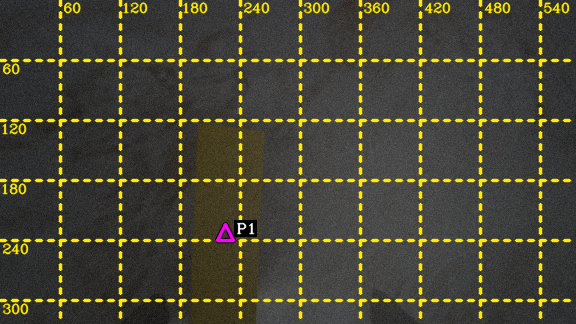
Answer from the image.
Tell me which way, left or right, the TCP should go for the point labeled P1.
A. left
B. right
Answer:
A
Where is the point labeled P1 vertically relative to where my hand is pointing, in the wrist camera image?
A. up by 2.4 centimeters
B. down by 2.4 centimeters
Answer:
A
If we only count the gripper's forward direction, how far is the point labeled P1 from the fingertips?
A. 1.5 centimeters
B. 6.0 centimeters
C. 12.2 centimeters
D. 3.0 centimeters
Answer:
A
